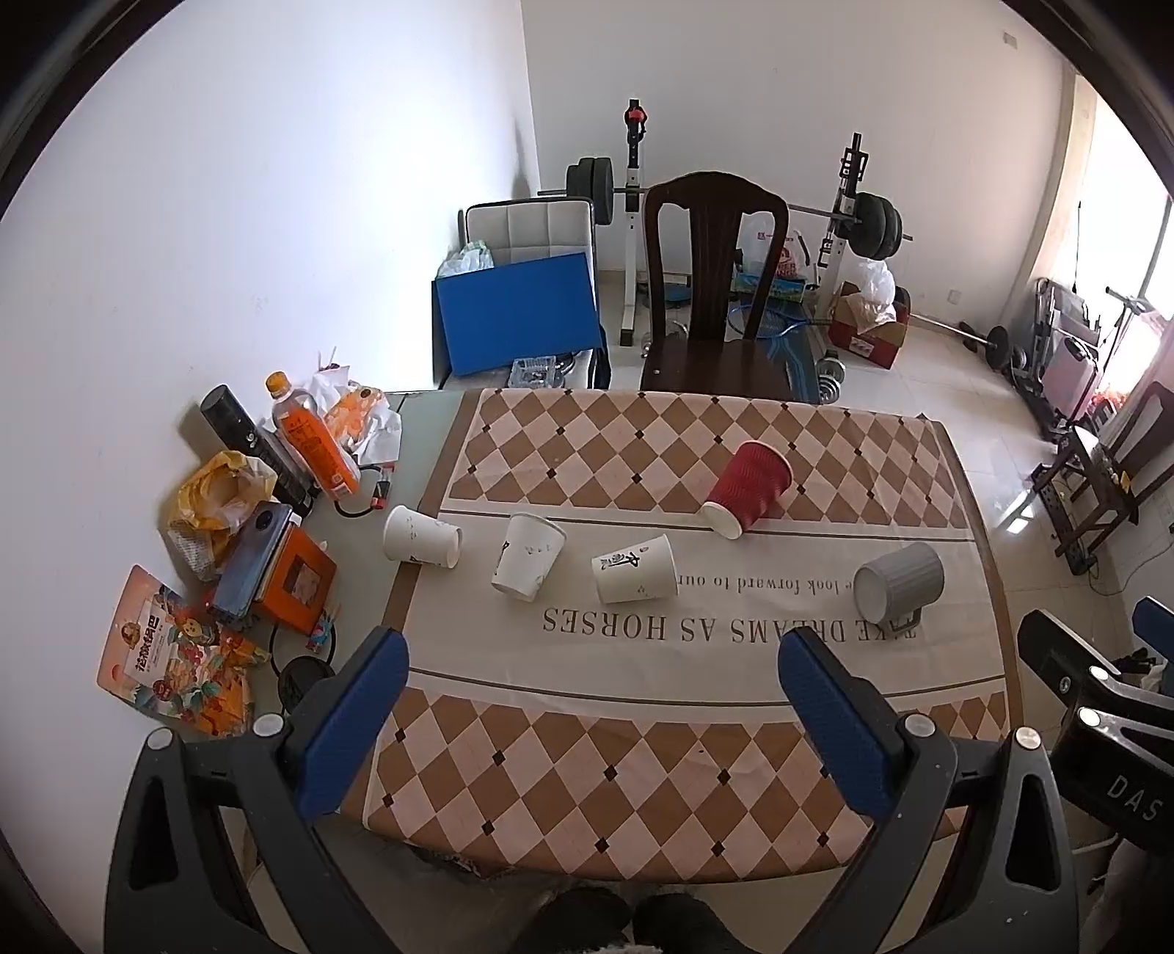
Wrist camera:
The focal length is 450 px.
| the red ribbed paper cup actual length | 131 mm. |
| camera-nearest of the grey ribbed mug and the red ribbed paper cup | The grey ribbed mug. |
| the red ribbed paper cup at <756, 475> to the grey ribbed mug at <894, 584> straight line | 225 mm. |
